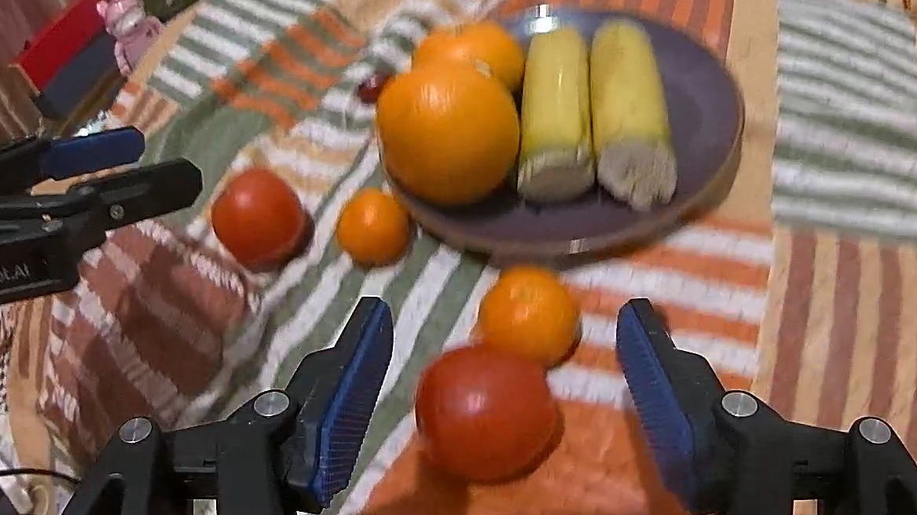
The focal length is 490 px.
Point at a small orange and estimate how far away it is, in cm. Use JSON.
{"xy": [530, 315], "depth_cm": 16.7}
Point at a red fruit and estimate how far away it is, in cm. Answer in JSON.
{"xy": [486, 418], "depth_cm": 12.8}
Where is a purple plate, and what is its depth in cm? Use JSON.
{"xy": [701, 91], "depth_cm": 24.1}
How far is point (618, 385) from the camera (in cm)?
16.6
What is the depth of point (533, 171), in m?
0.204
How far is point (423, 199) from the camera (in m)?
0.224
